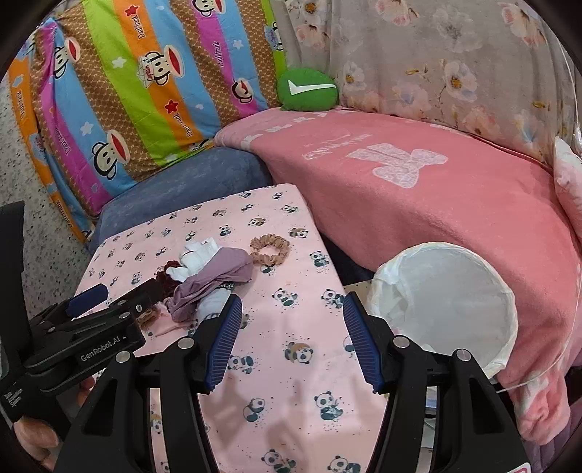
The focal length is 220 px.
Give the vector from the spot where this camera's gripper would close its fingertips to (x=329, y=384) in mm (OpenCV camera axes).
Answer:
(41, 122, 91)

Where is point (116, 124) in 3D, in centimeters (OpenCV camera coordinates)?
(-76.1, -52.1, 64.5)

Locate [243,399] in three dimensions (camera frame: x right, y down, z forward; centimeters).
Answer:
(-5.8, 18.3, 21.7)

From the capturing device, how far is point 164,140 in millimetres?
851

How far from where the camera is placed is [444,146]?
56.2 cm

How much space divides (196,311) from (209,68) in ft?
3.574

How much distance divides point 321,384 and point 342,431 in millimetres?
64

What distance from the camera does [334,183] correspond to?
52.7 centimetres

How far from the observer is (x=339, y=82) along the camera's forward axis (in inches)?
39.74

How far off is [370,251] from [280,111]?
1.011 meters

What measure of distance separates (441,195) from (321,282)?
0.311 meters

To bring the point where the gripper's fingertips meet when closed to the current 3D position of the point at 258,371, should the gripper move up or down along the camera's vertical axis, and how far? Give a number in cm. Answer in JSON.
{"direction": "down", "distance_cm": 11.8}

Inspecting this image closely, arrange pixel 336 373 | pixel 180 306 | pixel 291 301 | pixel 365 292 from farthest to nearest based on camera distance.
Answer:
1. pixel 365 292
2. pixel 291 301
3. pixel 180 306
4. pixel 336 373

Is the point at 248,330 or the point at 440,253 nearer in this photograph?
the point at 248,330

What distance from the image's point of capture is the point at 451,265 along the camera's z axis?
32.9 centimetres

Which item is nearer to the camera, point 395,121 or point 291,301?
point 291,301

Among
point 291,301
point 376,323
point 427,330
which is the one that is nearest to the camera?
point 376,323

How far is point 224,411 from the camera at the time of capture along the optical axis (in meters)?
0.206

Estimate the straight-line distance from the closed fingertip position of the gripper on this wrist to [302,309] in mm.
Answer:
180

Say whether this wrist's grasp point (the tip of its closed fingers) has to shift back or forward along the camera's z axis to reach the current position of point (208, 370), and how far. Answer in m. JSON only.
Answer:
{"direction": "back", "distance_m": 0.060}

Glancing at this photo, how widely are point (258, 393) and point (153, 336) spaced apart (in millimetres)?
199

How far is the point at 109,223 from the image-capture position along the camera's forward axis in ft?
2.080

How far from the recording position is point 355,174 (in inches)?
18.96

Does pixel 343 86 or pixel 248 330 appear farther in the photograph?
pixel 343 86

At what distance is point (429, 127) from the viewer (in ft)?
2.328

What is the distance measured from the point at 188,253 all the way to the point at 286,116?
3.132 feet

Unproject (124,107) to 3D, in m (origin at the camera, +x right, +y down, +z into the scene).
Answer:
(-0.714, -0.584, 0.619)
